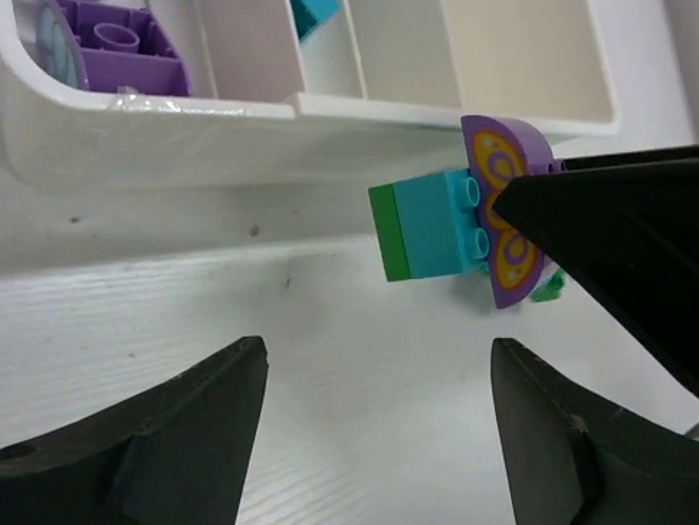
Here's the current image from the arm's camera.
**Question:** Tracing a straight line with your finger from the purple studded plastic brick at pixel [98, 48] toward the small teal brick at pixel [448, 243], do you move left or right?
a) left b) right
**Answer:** b

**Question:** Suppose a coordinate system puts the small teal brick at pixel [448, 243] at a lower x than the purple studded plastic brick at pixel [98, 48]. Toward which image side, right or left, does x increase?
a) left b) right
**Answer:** a

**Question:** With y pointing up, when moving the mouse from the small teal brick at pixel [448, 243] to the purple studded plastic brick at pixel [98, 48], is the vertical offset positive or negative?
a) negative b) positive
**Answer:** b

